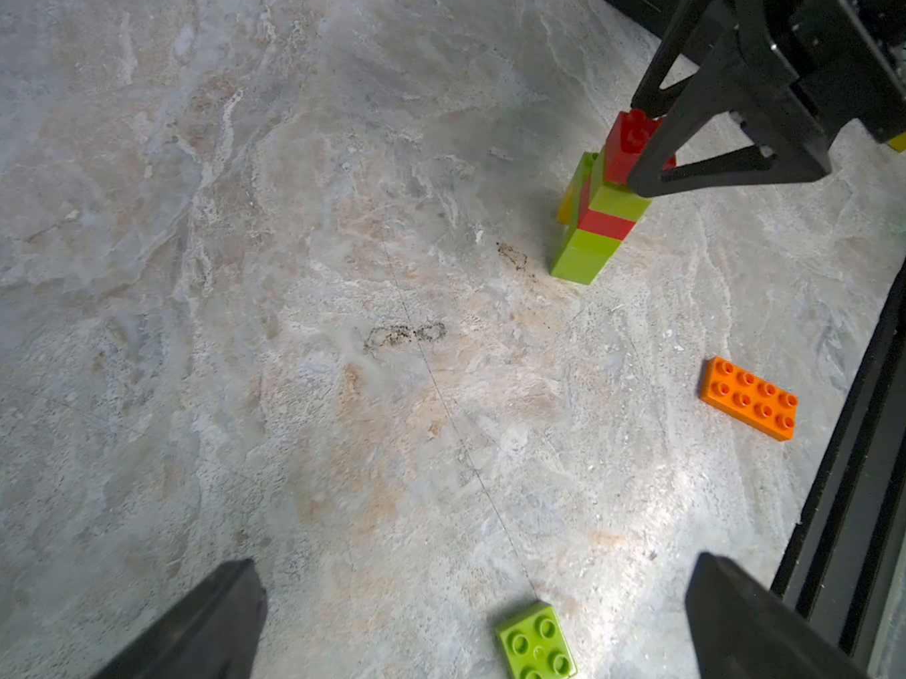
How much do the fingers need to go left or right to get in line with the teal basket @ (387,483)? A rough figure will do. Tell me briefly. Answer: I can't see the teal basket here.
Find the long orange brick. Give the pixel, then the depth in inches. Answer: (750,399), 12in
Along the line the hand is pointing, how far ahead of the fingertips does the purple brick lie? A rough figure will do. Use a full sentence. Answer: I can't answer that: there isn't a purple brick in the photo.
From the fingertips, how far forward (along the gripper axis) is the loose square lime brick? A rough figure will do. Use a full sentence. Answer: Measured along the approach axis, the fingertips are short of the loose square lime brick by 3in.
